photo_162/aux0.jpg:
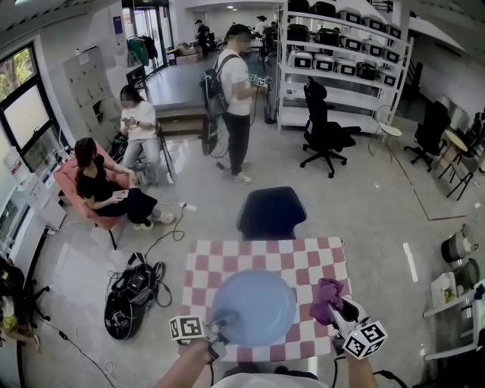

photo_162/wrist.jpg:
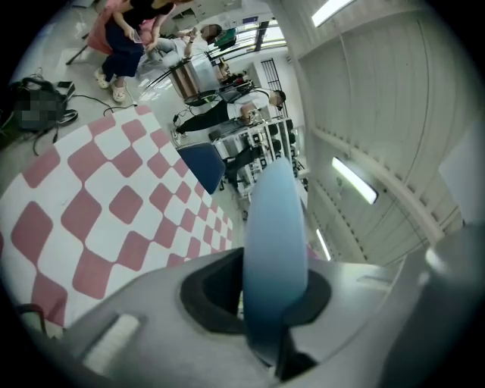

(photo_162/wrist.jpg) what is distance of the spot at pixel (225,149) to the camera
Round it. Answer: 10 feet.
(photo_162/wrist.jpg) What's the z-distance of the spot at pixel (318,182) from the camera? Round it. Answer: 13 feet.
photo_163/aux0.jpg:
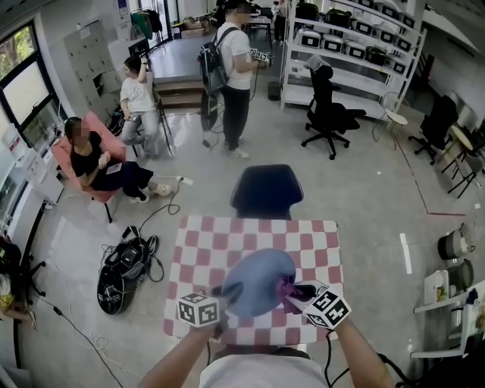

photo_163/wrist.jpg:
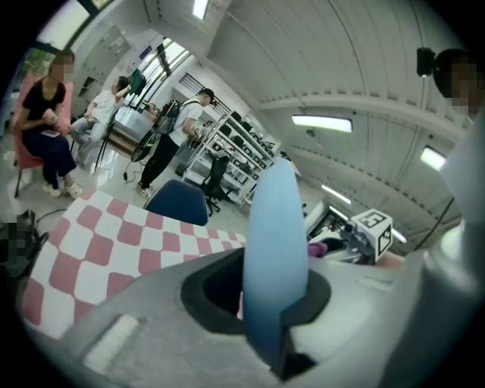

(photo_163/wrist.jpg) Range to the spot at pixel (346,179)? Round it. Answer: 9 feet.
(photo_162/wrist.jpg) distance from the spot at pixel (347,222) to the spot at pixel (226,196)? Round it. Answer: 11 feet.
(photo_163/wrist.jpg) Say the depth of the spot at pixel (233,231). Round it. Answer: 7 feet.
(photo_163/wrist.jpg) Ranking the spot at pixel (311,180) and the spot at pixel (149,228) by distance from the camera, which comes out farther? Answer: The spot at pixel (311,180).
